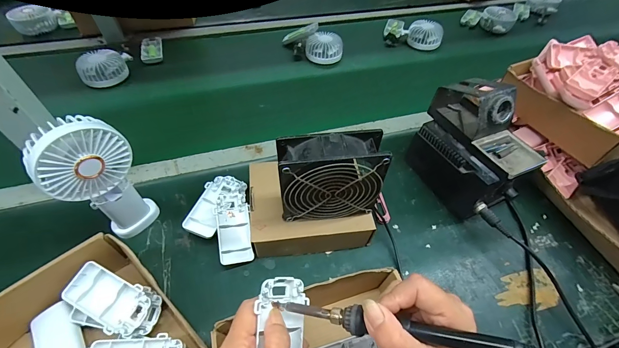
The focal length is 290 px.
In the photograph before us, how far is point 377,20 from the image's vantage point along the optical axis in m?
0.838

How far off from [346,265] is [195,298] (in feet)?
0.657

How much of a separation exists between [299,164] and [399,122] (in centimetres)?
36.1

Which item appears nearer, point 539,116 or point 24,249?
point 24,249

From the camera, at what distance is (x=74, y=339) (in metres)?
0.314

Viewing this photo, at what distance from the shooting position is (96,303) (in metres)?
0.326

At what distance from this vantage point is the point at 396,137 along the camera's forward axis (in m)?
0.558

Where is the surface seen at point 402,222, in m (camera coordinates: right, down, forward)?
(0.142, 0.075, 0.448)

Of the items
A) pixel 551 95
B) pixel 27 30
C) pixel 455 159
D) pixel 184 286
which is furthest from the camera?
pixel 27 30

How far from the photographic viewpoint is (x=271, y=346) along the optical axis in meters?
0.235

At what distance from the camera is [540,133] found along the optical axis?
53.2 cm

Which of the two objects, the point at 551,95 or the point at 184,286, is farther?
the point at 551,95

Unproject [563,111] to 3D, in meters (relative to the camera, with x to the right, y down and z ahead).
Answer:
(0.409, -0.100, 0.472)

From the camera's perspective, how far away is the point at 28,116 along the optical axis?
335mm

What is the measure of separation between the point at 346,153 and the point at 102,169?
0.261 meters

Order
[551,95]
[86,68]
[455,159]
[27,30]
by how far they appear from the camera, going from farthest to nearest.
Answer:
1. [27,30]
2. [86,68]
3. [551,95]
4. [455,159]

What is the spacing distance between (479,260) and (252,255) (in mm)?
321

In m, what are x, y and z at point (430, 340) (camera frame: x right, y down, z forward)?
(0.089, 0.122, 0.215)

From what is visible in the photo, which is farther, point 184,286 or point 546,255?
point 546,255

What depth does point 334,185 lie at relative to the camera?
330 mm

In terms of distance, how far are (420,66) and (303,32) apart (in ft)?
0.963

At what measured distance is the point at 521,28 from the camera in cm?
90.7

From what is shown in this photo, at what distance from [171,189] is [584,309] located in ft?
1.983
